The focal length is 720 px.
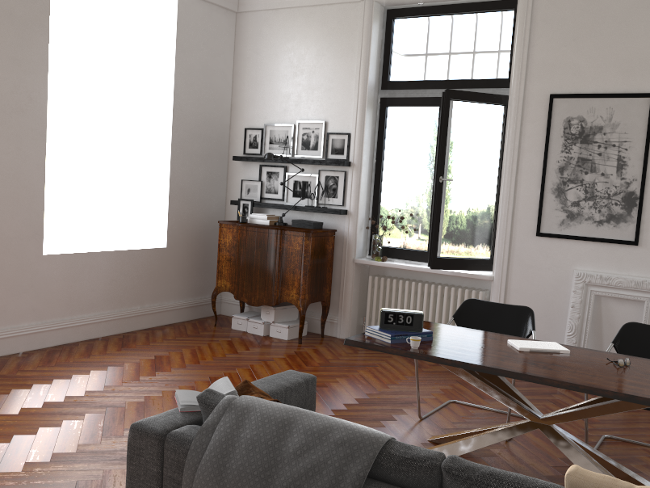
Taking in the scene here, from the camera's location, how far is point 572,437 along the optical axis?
14.1 ft

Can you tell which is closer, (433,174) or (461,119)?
(461,119)

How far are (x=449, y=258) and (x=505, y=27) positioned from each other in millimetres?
2375

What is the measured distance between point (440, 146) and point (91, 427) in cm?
414

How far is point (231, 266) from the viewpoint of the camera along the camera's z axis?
7928 millimetres

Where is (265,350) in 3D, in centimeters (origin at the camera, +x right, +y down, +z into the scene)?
(-60, 107, 715)

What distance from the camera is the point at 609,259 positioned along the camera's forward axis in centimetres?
654

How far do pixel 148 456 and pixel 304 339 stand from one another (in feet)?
15.9

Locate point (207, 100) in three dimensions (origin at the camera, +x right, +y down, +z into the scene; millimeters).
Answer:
(-1356, -1658, 8266)

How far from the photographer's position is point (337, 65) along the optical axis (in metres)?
7.89

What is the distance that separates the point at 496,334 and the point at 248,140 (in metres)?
4.54

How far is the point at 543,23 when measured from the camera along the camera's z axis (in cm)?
676

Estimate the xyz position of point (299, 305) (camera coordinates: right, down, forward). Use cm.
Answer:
(-27, 64, 749)

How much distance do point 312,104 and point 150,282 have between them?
2673mm

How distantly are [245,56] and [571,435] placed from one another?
5898 mm

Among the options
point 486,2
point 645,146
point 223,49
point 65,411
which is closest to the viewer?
point 65,411

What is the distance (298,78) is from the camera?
26.7 feet

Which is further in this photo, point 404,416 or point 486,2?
point 486,2

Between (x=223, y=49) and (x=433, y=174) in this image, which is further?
(x=223, y=49)

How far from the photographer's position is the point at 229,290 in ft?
26.1

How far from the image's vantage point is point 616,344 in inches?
200

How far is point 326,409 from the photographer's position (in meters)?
5.42

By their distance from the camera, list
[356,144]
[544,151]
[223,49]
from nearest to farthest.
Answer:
[544,151] → [356,144] → [223,49]
